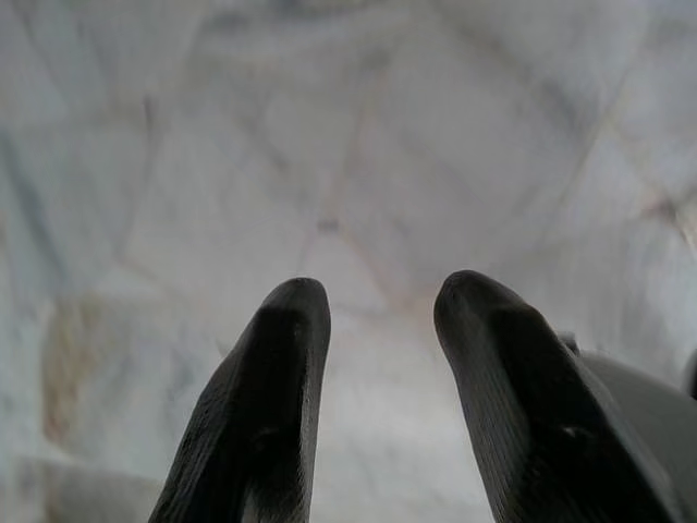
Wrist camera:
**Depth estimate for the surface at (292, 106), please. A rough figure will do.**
about 76 centimetres

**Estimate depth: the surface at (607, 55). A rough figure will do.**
about 59 centimetres

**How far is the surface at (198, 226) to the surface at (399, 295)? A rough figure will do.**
about 39 centimetres

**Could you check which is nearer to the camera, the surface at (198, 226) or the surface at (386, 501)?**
the surface at (386, 501)

